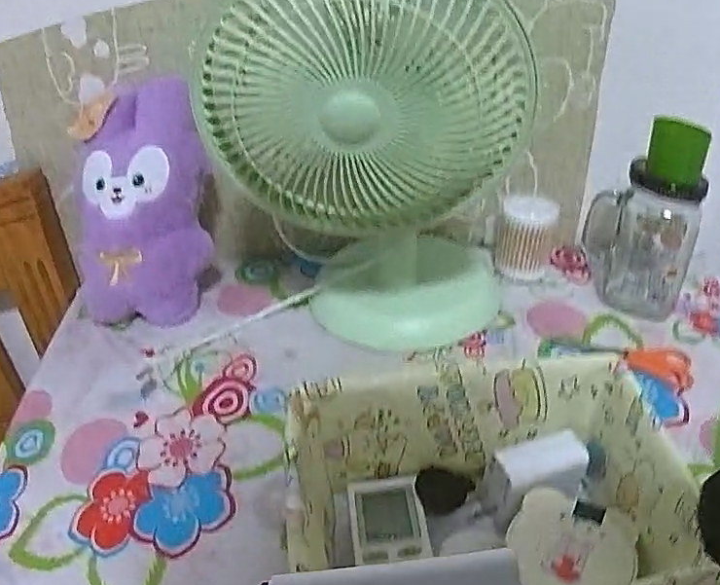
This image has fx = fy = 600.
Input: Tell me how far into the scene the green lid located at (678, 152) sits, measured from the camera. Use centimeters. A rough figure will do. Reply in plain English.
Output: I'd estimate 44 centimetres.
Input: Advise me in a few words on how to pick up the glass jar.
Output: Grip the handle firmly and lift gently.
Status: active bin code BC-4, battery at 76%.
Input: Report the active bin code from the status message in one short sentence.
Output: The active bin code is BC-4.
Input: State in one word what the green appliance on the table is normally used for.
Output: Cooling
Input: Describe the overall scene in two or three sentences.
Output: A table with a colorful floral cloth holds a green fan, a purple plush toy, a container of cotton swabs or similar thin sticks, and a clear glass jar with a handle. In the foreground, a yellow patterned box holds several small items, including a white device with a screen.
